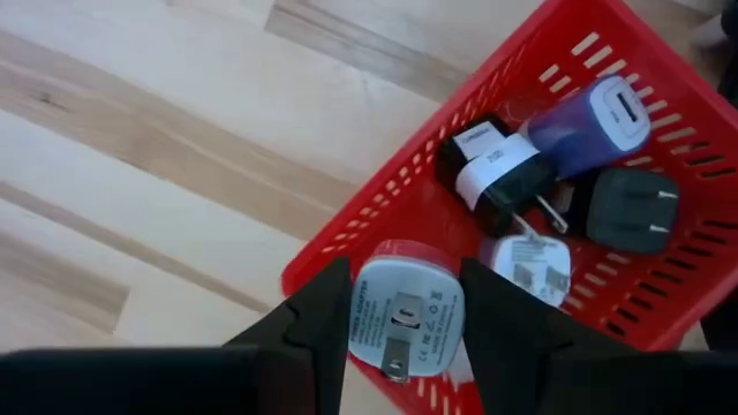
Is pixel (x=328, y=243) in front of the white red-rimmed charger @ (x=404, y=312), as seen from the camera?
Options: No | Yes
No

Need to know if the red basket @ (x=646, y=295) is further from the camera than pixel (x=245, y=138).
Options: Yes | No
No

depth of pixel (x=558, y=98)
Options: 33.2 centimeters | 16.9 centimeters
16.9 centimeters

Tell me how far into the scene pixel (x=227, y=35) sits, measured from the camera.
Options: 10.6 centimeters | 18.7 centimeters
18.7 centimeters

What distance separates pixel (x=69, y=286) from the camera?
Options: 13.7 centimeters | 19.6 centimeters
19.6 centimeters

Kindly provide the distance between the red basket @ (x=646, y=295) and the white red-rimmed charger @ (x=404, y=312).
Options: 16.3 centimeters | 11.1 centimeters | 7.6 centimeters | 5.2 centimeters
11.1 centimeters

